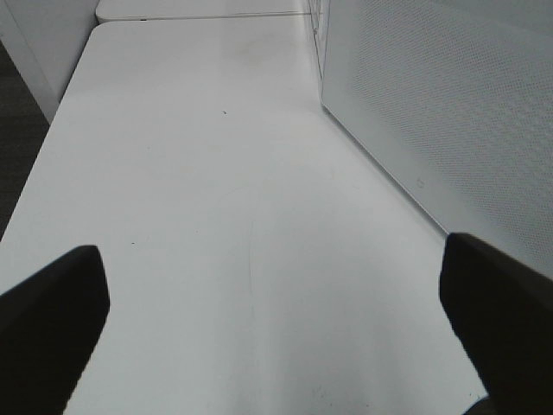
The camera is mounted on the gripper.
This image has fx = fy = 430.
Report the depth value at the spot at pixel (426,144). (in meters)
0.381 meters

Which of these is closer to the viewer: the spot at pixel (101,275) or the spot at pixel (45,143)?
the spot at pixel (101,275)

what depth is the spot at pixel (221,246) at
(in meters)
0.409 meters

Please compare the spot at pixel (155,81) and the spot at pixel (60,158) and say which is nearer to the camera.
the spot at pixel (60,158)

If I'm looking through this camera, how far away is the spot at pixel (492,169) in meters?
0.320 meters

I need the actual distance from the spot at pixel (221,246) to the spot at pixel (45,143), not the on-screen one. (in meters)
0.270 meters

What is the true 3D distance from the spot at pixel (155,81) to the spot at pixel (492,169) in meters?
0.442 meters

